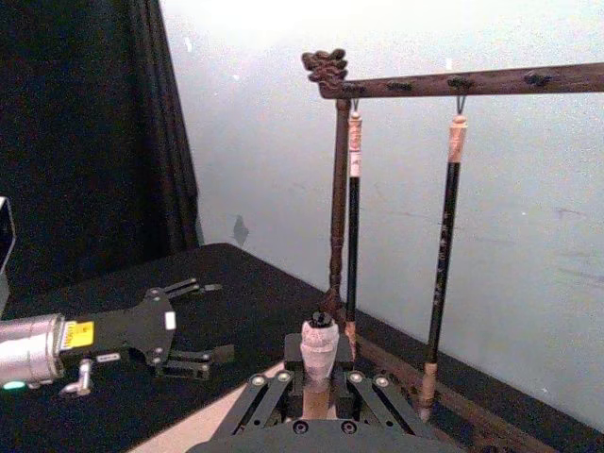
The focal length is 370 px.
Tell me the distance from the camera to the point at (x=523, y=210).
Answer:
Around 0.381 m.
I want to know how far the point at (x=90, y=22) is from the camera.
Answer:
Its depth is about 0.769 m.
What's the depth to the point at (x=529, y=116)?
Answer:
Roughly 0.353 m from the viewpoint.
